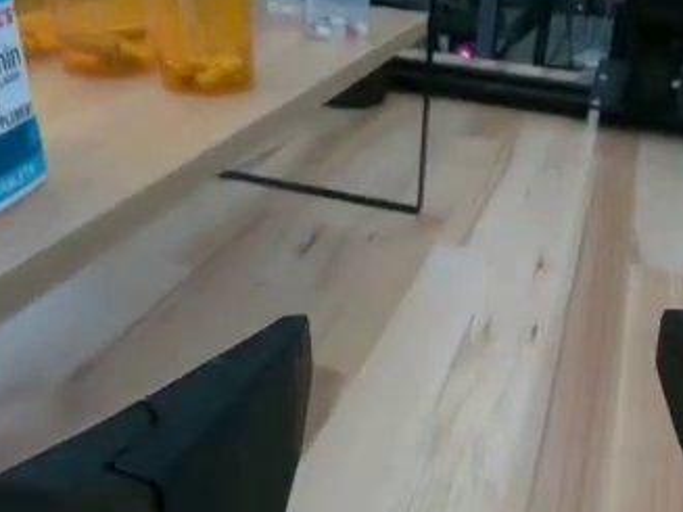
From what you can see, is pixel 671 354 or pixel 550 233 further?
pixel 550 233

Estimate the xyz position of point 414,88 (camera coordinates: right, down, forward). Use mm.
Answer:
(85, -192, 764)

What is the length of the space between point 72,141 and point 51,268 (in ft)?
0.237

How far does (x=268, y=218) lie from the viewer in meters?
0.502

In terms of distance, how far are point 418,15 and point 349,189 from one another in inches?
6.19

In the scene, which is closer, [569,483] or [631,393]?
[569,483]

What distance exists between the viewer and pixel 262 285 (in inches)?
16.76

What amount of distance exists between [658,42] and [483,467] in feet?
1.724

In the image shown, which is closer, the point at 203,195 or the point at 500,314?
the point at 500,314

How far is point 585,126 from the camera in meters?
0.679

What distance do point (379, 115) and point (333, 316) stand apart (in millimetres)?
346

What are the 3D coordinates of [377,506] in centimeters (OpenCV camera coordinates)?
(1.6, 10.3, 28.4)

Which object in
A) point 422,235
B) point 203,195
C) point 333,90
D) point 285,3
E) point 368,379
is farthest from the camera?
point 203,195

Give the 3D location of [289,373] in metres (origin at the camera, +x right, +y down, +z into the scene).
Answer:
(-0.007, 0.016, 0.094)

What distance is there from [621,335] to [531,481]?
0.130 m

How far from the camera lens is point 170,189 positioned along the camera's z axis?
22.0cm

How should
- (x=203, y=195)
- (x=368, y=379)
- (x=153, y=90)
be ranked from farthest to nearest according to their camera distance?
(x=203, y=195)
(x=368, y=379)
(x=153, y=90)

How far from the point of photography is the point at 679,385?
0.094 meters

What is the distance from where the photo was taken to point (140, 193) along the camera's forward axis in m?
0.208

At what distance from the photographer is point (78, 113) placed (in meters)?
0.261

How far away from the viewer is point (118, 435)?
0.230 feet

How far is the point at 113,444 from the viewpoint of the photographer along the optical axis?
0.068 metres

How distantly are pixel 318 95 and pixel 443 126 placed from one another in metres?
0.386
